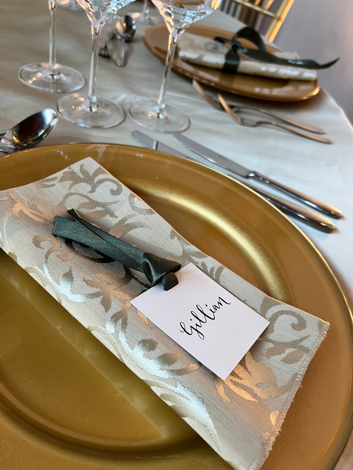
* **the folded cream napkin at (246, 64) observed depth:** 0.716 metres
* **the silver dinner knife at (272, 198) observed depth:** 0.532 metres
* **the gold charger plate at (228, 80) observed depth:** 0.709 metres
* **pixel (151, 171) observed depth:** 0.504 metres
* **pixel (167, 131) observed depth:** 0.604 metres
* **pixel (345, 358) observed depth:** 0.395 metres
